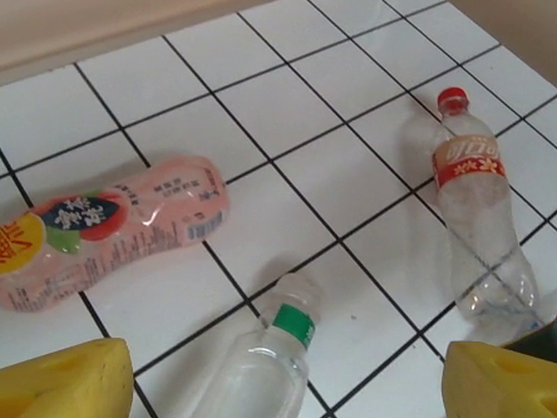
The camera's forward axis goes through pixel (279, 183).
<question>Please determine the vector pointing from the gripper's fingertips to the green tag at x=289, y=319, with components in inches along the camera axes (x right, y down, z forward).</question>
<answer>(0.2, 2.3, 9.5)</answer>
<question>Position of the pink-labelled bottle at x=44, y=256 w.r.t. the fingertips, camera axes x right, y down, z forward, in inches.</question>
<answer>(-5.9, 0.5, 8.5)</answer>
